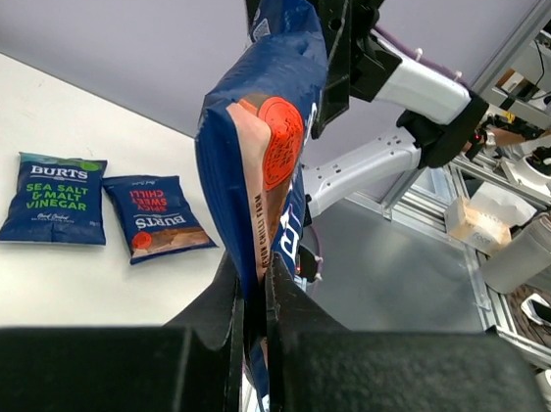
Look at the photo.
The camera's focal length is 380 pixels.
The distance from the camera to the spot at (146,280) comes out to 551 mm.
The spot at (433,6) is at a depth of 678 mm.
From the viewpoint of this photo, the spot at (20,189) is 549 mm away.
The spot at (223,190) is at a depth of 85 mm.
